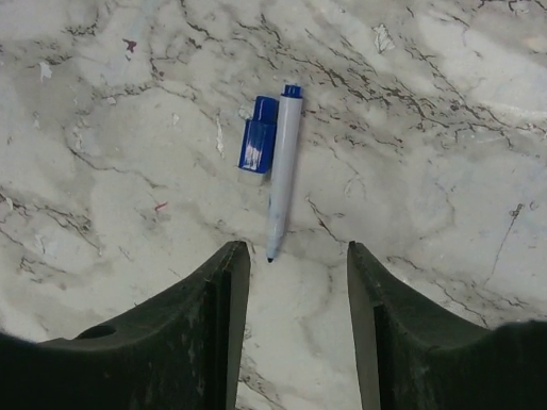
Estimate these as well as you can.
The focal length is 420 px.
Question: For a two-finger grasp, how wide is the blue cap @ 261,127?
Answer: That'd be about 0.5 inches.

Question: The blue cap @ 261,127: how long?
Answer: around 1.3 inches

